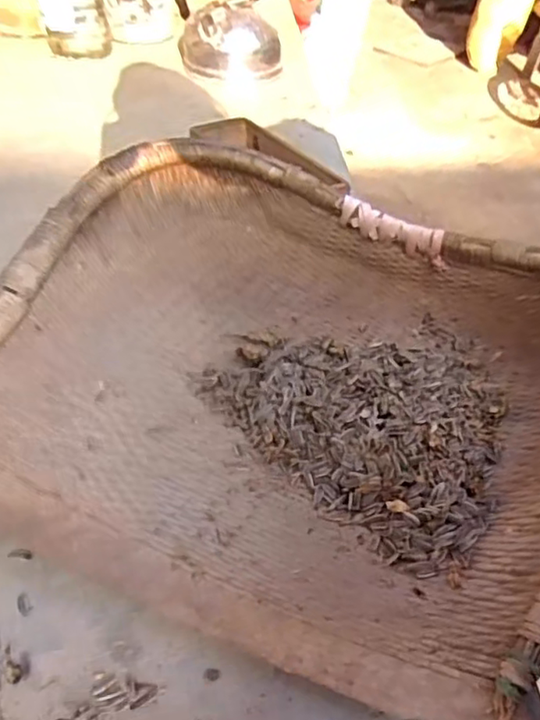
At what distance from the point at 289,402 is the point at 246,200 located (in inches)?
13.29

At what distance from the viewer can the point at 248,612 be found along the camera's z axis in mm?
498

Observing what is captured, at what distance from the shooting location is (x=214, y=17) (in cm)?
148.8

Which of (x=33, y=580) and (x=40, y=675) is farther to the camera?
(x=33, y=580)

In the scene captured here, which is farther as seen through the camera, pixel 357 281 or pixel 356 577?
pixel 357 281

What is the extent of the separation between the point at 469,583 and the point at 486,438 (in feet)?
0.65

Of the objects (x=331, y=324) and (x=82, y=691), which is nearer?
(x=82, y=691)

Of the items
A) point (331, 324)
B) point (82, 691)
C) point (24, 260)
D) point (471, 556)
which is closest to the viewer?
point (82, 691)

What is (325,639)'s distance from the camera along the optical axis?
473mm

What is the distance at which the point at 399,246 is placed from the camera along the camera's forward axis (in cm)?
83.6

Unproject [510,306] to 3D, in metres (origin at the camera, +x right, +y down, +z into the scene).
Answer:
(0.310, -0.065, 0.784)

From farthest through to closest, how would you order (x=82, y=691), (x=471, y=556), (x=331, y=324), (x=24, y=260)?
1. (x=331, y=324)
2. (x=24, y=260)
3. (x=471, y=556)
4. (x=82, y=691)

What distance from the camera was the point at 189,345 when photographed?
0.79 m

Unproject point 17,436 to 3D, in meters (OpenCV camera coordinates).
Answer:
(-0.229, 0.078, 0.609)

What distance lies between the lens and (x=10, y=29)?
1645 millimetres

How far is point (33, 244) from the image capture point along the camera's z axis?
69.3cm

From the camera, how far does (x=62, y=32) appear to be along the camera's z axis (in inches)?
60.35

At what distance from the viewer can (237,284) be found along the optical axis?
886 millimetres

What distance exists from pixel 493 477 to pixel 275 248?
1.506 feet

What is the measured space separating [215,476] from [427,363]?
314 millimetres

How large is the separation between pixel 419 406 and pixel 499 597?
247mm

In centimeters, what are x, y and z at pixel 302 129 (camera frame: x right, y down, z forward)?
(7.7, -43.9, 134.9)

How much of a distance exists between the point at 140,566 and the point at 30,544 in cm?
9.9
